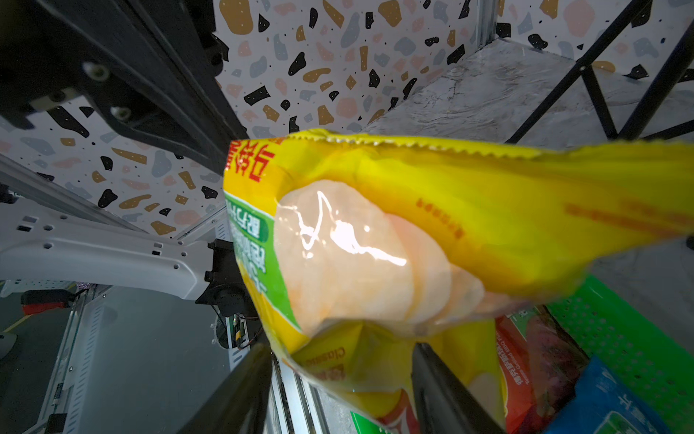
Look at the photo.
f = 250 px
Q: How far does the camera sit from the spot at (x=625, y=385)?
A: around 0.223 m
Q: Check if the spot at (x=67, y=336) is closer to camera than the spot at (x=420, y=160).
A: no
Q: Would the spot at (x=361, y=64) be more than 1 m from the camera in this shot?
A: no
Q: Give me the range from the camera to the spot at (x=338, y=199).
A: around 0.071 m
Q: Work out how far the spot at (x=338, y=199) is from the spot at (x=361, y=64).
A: around 0.617 m
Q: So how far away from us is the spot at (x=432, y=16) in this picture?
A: around 0.585 m
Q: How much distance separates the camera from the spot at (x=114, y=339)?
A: around 0.544 m
